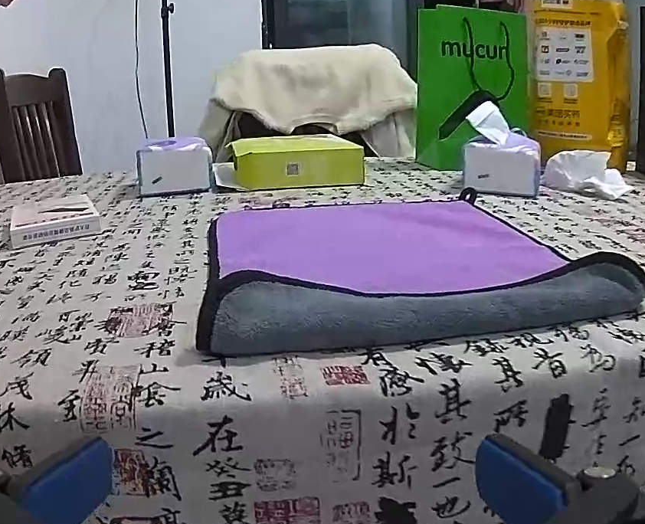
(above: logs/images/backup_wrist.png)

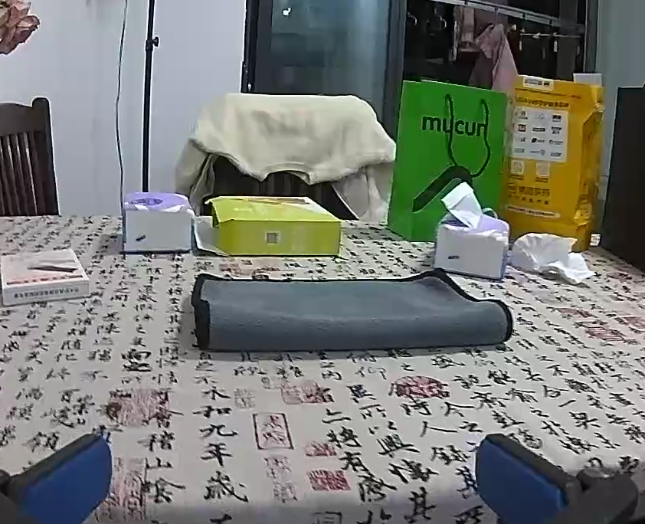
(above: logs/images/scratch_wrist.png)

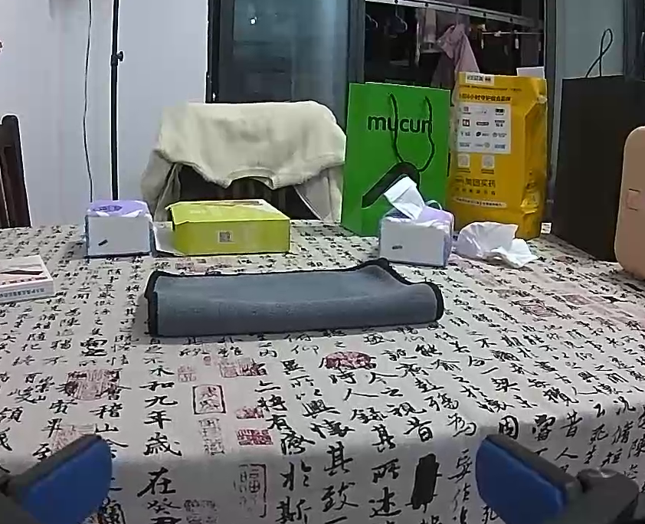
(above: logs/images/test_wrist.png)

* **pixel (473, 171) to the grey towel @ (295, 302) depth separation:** 496 mm
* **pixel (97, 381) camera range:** 422 mm
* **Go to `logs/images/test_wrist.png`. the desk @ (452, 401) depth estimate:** 421 mm
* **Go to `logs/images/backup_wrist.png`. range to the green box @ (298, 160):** 755 mm
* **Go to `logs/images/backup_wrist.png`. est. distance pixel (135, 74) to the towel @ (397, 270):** 1782 mm
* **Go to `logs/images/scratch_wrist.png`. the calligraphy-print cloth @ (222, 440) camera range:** 349 mm
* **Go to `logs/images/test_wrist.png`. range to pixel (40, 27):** 1673 mm
